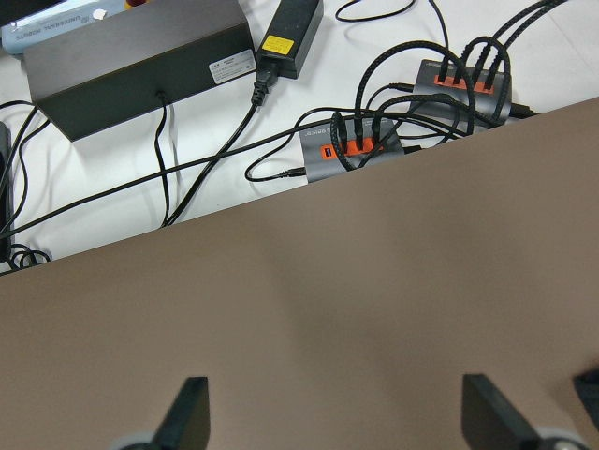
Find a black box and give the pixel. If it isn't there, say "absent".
(x=140, y=57)

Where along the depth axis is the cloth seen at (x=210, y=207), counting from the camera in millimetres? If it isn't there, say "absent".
absent

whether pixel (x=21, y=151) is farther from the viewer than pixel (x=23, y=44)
no

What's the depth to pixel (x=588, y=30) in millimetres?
477

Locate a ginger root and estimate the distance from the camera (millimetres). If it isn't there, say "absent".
absent

